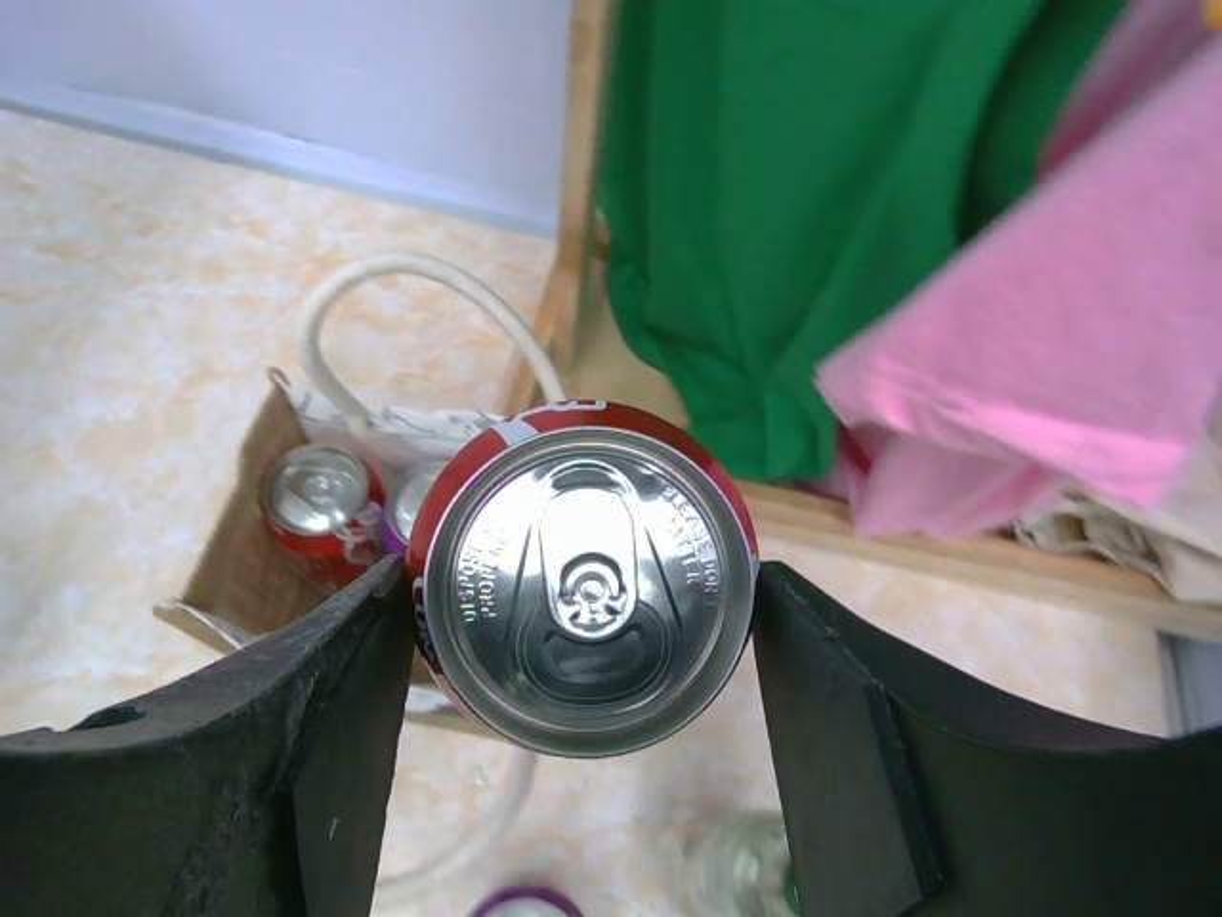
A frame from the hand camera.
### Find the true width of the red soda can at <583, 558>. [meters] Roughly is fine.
0.06

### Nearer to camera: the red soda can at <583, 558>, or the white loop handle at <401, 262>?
red soda can

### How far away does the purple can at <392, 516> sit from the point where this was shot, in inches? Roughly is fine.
16

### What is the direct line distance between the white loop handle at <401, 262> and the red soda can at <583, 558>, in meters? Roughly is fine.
0.25

